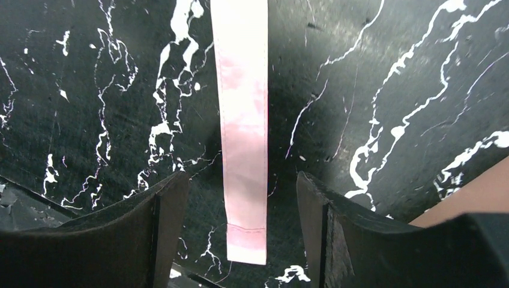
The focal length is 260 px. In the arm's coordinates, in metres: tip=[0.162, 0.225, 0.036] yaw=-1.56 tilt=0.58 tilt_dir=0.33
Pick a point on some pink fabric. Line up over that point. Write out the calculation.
Pink fabric: pixel (239, 15)
Going straight down, the gripper lands at: (250, 161)
Offset right in the image: about -0.005 m
Offset up in the image: about 0.087 m
Image right, in the arm's axes = (cos(yaw), sin(yaw)) = (cos(-1.56), sin(-1.56)) = (0.011, -1.000)
Image up, in the arm's axes = (-sin(yaw), cos(yaw)) = (1.000, 0.011)
Move = offset right * image right + offset up * image up = -0.005 * (0.011, -1.000) + 0.087 * (1.000, 0.011) = (0.087, 0.006) m
New position = tip + move = (0.162, 0.225) + (0.087, 0.006) = (0.249, 0.231) m
Length of the move = sqrt(0.087^2 + 0.006^2) = 0.087 m
Lined up before the move (within 0.02 m)? 0.087 >= 0.02, so no
